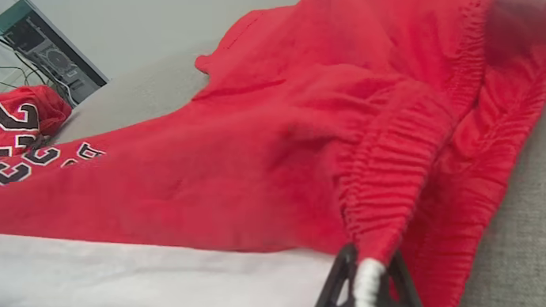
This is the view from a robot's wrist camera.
From where the camera stands, is the point at x=32, y=62 or the point at x=519, y=236 closer?
Answer:
the point at x=519, y=236
For my depth test, please say which of the point at x=341, y=85 and the point at x=442, y=299 is the farther object.
Answer:
the point at x=341, y=85
The point at x=291, y=20 and the point at x=34, y=140: which one is nearer to the camera?
Answer:
the point at x=291, y=20
what is distance of the point at x=482, y=9 to the camera
Answer:
approximately 15.4cm
